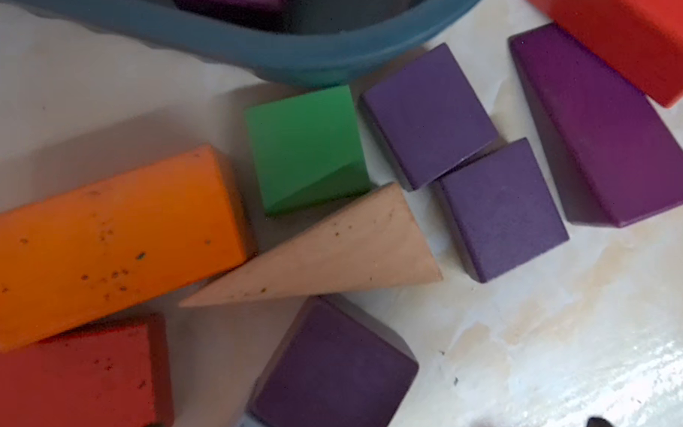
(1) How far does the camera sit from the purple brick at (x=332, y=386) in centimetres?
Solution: ~12.5 cm
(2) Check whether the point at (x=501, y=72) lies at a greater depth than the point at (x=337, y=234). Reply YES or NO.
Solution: YES
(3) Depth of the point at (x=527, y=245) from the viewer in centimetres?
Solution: ~14.1 cm
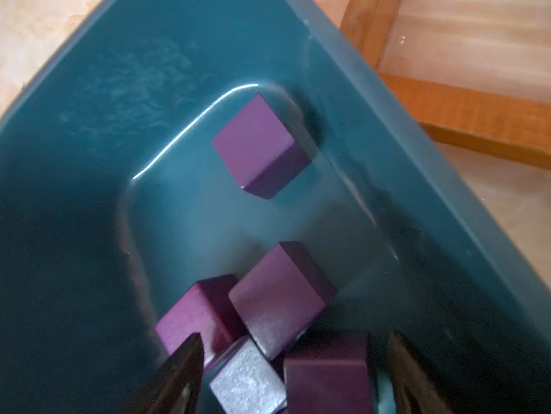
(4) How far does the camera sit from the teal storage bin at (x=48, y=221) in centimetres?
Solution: ~13.9 cm
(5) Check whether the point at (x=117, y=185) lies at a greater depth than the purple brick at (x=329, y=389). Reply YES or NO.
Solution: YES
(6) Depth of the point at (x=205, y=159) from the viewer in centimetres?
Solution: ~15.1 cm
